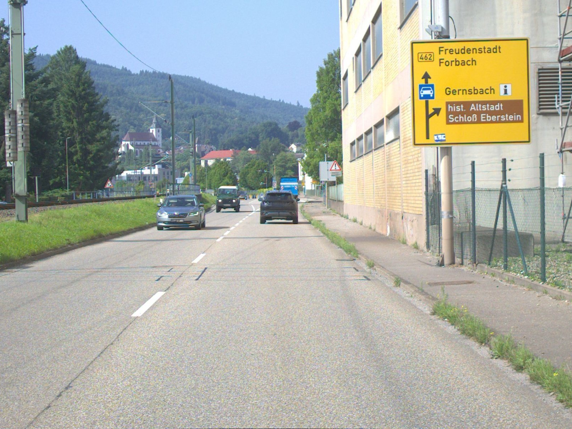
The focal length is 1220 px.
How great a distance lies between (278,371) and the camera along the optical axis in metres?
10.8

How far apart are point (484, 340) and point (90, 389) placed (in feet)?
14.3

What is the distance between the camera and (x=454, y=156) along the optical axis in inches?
1115

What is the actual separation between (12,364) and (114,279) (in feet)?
35.9

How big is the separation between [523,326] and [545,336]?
0.87 m

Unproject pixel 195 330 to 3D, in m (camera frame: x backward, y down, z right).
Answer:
(-14.04, 1.32, -1.04)

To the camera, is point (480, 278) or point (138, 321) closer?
point (138, 321)

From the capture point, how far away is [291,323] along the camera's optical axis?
14868 mm

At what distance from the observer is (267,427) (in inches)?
326

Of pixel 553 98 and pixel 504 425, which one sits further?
pixel 553 98

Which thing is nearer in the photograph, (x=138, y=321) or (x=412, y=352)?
(x=412, y=352)

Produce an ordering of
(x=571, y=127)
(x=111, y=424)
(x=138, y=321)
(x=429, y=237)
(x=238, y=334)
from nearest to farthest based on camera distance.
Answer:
(x=111, y=424)
(x=238, y=334)
(x=138, y=321)
(x=571, y=127)
(x=429, y=237)

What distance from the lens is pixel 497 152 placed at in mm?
28274

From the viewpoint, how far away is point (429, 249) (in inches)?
1169

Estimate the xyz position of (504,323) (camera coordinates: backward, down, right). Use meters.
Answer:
(-13.92, 1.22, 2.48)

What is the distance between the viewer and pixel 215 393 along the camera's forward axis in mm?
9647

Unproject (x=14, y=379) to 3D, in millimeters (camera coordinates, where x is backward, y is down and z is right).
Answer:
(-10359, 1389, -2300)

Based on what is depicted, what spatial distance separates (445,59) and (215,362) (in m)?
12.9

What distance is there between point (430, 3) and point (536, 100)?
629 cm

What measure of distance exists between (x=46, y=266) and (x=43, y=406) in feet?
56.7

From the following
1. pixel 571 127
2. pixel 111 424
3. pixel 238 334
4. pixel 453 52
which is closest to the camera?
pixel 111 424

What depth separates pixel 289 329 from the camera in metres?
14.2

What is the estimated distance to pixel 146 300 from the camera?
1781 cm
